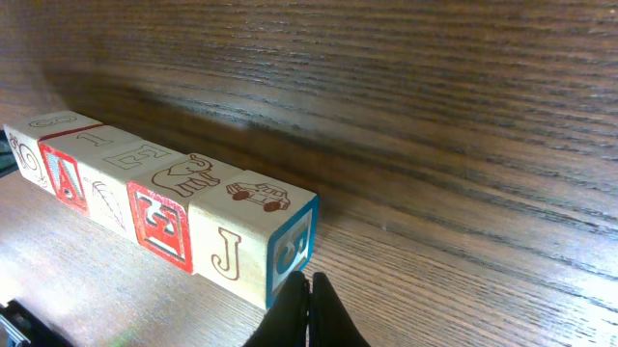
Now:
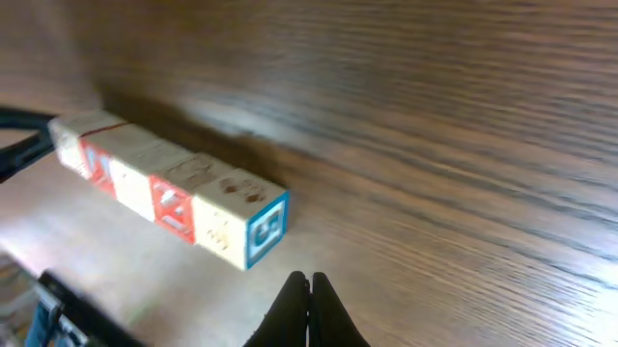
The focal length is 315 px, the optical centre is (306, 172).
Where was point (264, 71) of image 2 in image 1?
[258, 70]
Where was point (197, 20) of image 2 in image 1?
[175, 10]
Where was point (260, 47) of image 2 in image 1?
[253, 40]
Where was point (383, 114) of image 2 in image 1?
[415, 119]
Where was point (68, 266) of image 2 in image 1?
[35, 298]
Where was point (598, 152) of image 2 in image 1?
out of view
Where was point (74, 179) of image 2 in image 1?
[39, 202]
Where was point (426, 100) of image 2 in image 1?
[474, 100]
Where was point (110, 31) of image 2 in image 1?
[72, 28]
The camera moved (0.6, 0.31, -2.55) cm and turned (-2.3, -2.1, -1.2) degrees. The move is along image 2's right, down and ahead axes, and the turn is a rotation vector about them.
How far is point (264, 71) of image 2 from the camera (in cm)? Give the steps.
Same point in image 1: (258, 70)
Lens distortion: small
With the camera's turn undone = (258, 70) rotated by (2.3, 2.1, 1.2) degrees = (271, 55)
Parallax in y = 55 - 71 = -16 px
Pixels from centre = 55 - 172 = -117 px
Depth = (focal length * move down - pixels from centre * move ahead) / parallax = (315 * 0.31 - (-117) * (-2.55)) / (-16) = (97.65 - 298.35) / (-16) = -200.7 / (-16) = 12.5 cm
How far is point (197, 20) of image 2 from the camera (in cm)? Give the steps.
Same point in image 1: (175, 10)
Lens distortion: small
With the camera's turn undone = (175, 10) rotated by (2.3, 2.1, 1.2) degrees = (189, -6)
Parallax in y = -6 - 20 = -26 px
Pixels from centre = -6 - 172 = -178 px
Depth = (focal length * move down - pixels from centre * move ahead) / parallax = (315 * 0.31 - (-178) * (-2.55)) / (-26) = (97.65 - 453.9) / (-26) = -356.25 / (-26) = 13.7 cm
